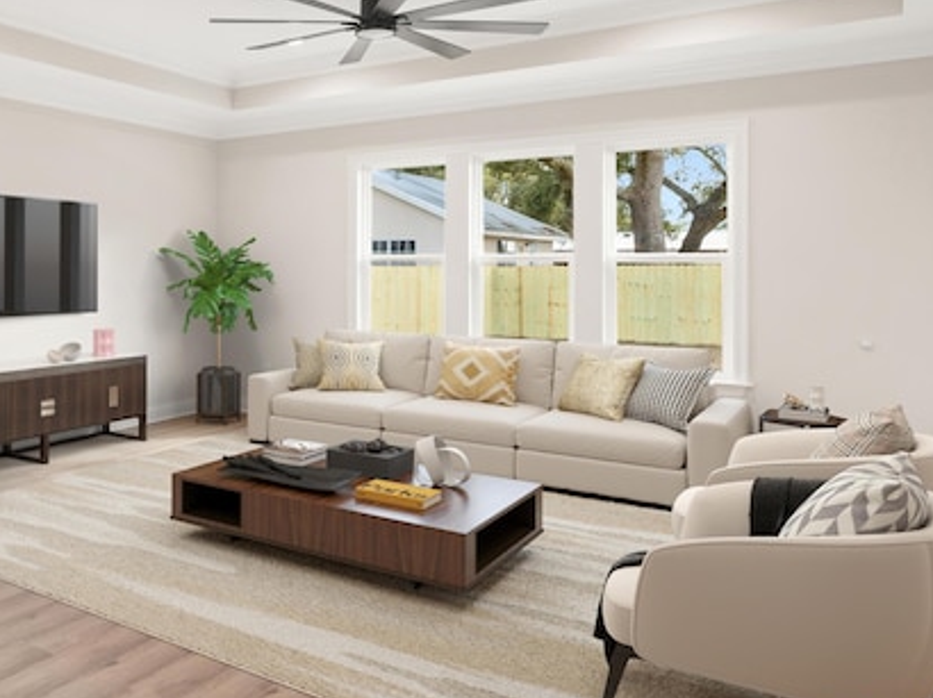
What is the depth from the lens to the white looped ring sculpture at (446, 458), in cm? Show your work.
Edges: (415, 461), (470, 461)
True span across the view ≈ 25.8 cm
Apparent span = 470 - 415 = 55 px
Focal length ≈ 840 px
Depth = focal length × true span / apparent span = 840 × 25.8 / 55 = 394.0 cm
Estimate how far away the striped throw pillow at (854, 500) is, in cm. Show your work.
Edges: (778, 533), (931, 514)
True span across the view ≈ 40.6 cm
Apparent span = √((931 - 778)² + (533 - 514)²) = 154 px
Depth = focal length × true span / apparent span = 840 × 40.6 / 154 = 221.5 cm
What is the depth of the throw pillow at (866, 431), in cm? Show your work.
Edges: (816, 452), (917, 442)
True span across the view ≈ 39.1 cm
Apparent span = √((917 - 816)² + (452 - 442)²) = 101 px
Depth = focal length × true span / apparent span = 840 × 39.1 / 101 = 325.2 cm
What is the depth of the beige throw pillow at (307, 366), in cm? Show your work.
Edges: (308, 340), (306, 388)
True span across the view ≈ 37.4 cm
Apparent span = √((308 - 306)² + (388 - 340)²) = 48 px
Depth = focal length × true span / apparent span = 840 × 37.4 / 48 = 654.5 cm
